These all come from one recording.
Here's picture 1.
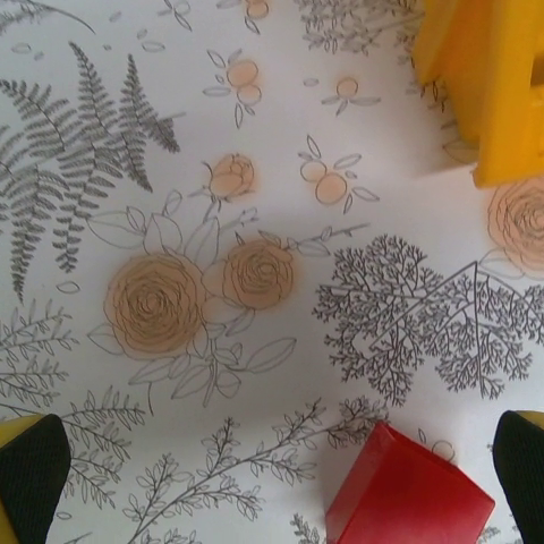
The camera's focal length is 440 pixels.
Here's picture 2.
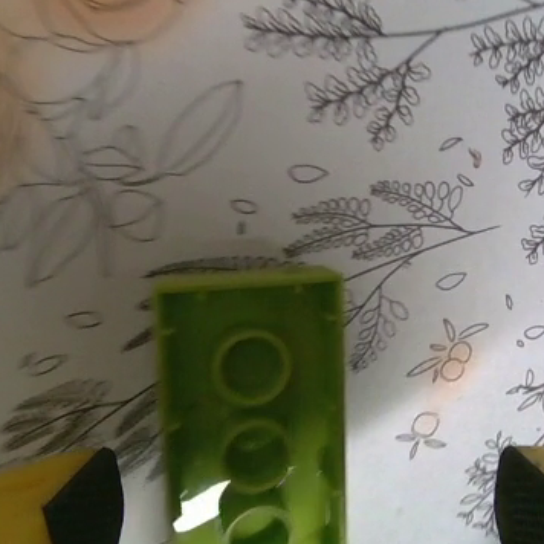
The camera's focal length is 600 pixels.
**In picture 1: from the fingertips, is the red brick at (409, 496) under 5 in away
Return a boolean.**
true

